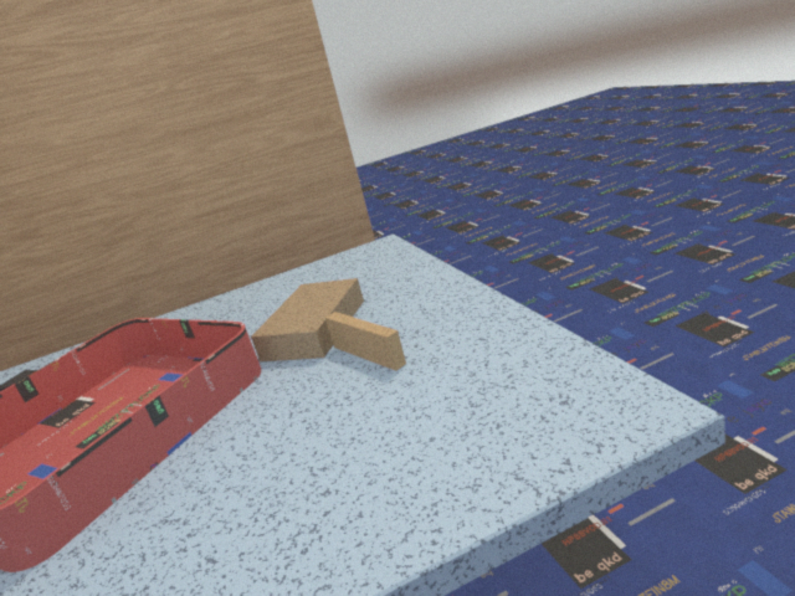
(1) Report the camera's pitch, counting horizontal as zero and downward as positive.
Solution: ~23 deg.
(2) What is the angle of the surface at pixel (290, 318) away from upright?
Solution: ~90 deg.
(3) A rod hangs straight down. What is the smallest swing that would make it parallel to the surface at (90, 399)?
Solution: ~89 deg.
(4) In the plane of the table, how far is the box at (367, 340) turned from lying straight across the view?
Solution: ~47 deg.
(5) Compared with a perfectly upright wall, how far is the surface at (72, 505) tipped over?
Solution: ~0 deg.
